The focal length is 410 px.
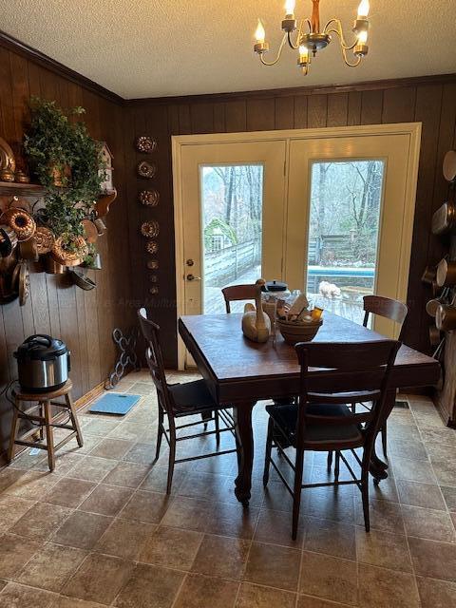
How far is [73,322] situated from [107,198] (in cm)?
98

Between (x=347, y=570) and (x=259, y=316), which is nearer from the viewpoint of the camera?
(x=347, y=570)

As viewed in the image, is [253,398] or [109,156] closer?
[253,398]

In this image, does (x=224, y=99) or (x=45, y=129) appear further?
(x=224, y=99)

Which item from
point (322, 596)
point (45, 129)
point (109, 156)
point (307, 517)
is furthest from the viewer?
point (109, 156)

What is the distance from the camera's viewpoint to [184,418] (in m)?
3.03

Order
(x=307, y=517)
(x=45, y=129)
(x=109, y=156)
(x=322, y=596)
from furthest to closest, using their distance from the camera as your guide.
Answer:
(x=109, y=156), (x=45, y=129), (x=307, y=517), (x=322, y=596)

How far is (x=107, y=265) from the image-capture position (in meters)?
3.47

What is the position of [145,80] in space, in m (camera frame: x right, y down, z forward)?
(-0.61, -1.65, 3.01)

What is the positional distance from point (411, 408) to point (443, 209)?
1523 mm

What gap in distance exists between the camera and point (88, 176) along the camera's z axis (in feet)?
8.73

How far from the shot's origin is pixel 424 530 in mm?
1924

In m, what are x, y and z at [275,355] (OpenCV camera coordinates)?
(0.23, 0.25, 1.99)

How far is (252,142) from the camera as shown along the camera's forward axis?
3.39 meters

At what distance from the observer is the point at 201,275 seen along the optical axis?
3.72m

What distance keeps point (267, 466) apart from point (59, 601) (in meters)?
1.11

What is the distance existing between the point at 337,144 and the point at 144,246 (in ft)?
6.12

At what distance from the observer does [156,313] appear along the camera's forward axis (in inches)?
152

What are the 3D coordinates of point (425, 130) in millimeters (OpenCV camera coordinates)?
(1490, -1311, 3084)

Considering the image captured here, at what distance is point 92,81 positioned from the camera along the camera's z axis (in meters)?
3.04

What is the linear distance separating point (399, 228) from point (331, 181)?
662 millimetres

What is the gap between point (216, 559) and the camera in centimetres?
176

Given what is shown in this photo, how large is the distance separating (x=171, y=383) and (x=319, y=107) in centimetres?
262
